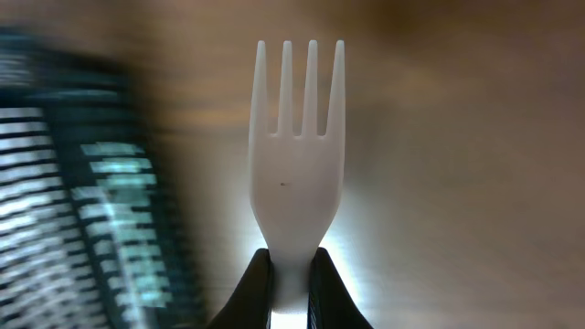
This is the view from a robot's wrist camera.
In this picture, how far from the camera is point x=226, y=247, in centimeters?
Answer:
26.4 centimeters
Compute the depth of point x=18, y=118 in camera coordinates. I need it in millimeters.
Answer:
239 millimeters
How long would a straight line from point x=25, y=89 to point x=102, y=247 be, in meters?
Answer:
0.151 meters
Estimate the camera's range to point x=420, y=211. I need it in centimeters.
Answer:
22.2 centimeters
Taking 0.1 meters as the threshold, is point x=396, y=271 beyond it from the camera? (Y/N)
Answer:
Y
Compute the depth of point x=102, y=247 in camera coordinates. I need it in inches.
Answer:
11.0 inches
